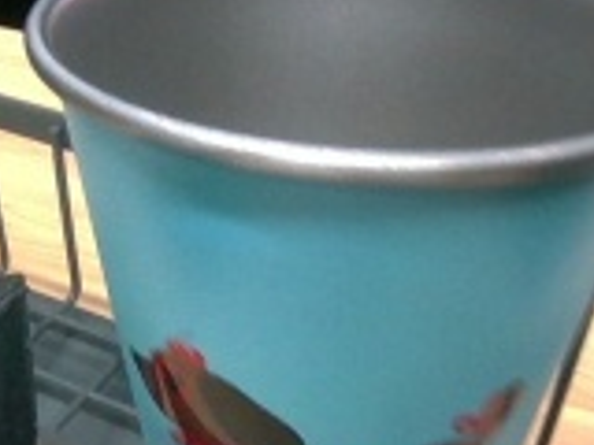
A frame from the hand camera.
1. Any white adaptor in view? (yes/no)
no
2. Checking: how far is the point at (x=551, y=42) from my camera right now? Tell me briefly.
Depth: 130 mm.
